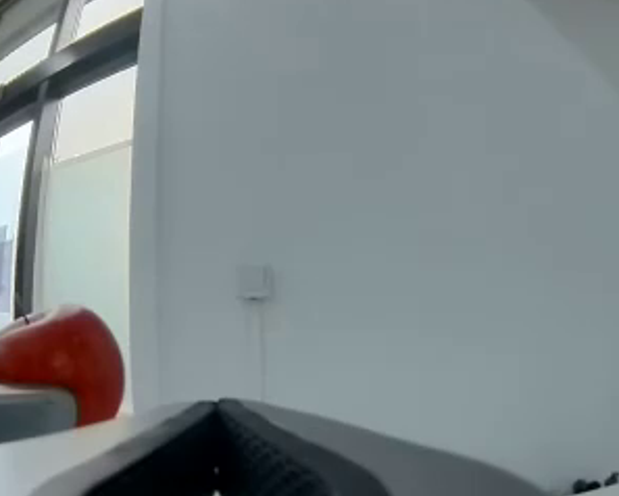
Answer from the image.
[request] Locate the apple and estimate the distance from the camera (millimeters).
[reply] (51, 359), 97 millimetres
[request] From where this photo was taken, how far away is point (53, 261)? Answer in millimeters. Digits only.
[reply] 1160
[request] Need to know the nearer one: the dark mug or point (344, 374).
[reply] No dark mug in view.
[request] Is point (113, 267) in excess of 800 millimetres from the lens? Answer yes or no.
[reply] Yes.
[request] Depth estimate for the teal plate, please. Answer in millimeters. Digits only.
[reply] No teal plate in view.
